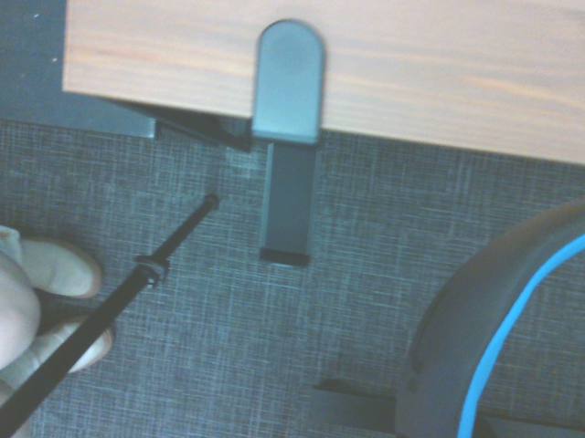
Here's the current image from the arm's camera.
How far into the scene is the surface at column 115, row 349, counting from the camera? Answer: 115.5 centimetres
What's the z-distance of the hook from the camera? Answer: 31.4 centimetres
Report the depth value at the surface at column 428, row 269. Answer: 108.8 centimetres
